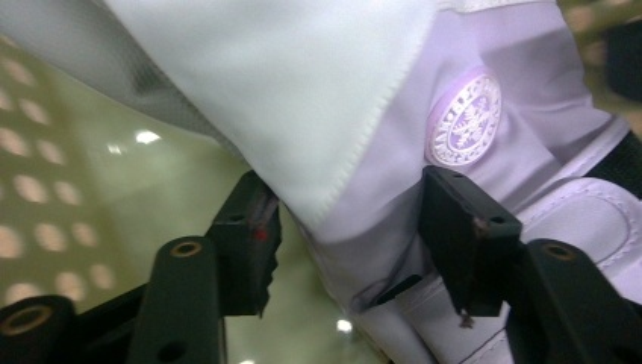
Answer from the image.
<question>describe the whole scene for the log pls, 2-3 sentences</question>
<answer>A black two-jaw gripper is positioned around a soft white and lavender fabric item with stitched seams and an emblem. Behind it is a shiny yellow-green surface, like the inside of a bin, with light reflections on it.</answer>
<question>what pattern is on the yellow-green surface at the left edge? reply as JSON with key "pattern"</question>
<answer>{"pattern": "rows of round pale spots that look like holes"}</answer>
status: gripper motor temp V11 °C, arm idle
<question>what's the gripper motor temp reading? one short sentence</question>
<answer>The gripper motor temp is V11 °C.</answer>
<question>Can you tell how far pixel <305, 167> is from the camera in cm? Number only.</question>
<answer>7.0</answer>
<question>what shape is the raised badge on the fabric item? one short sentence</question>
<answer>It's round, looking slightly oval from this angle.</answer>
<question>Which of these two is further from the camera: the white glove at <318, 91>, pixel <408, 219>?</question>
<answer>pixel <408, 219></answer>
